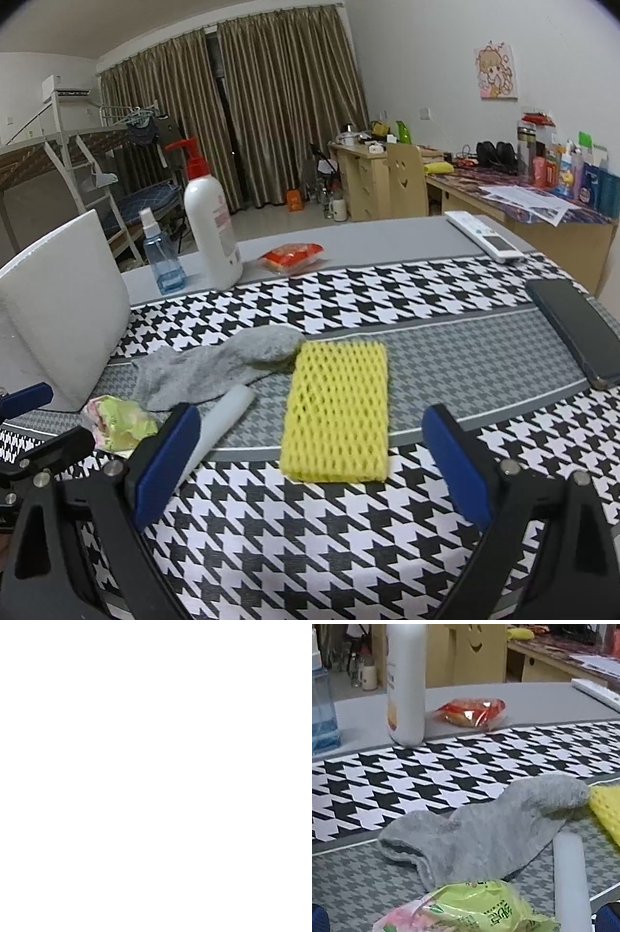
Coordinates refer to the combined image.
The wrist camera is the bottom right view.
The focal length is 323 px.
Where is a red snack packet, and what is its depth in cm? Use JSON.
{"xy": [472, 712], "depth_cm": 36.4}
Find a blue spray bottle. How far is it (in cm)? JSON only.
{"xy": [315, 698], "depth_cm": 28.1}
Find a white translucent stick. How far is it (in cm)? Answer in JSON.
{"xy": [572, 902], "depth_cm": 18.0}
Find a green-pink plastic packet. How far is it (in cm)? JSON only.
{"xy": [459, 931], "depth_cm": 14.3}
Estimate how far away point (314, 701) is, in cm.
28.2
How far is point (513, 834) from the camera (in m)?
0.22
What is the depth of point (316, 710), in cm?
28.8
